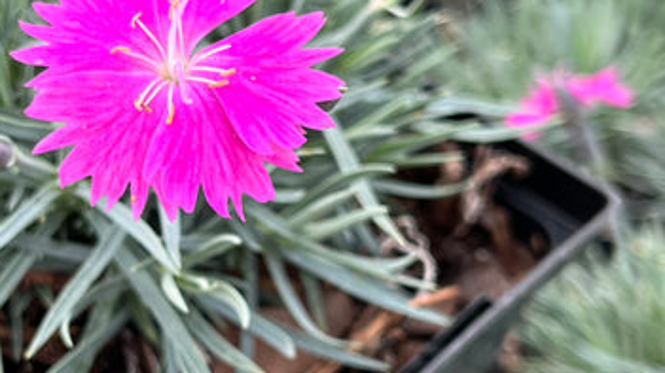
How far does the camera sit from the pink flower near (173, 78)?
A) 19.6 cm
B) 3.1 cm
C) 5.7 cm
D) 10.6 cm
A)
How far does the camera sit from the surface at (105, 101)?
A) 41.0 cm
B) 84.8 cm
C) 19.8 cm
C)
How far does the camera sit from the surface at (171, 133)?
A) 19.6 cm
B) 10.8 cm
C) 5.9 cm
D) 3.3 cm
A)
